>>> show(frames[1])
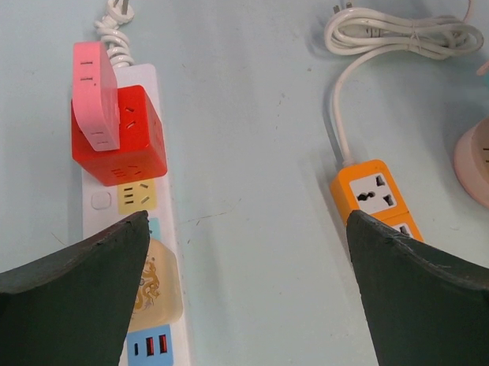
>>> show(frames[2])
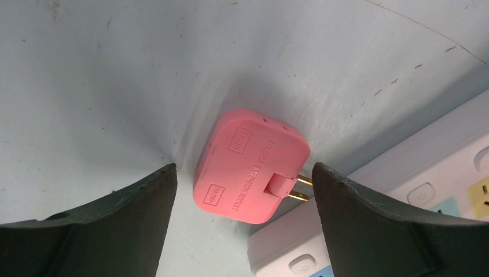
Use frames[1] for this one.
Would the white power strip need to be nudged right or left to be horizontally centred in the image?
Right.
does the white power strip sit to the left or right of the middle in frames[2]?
Right.
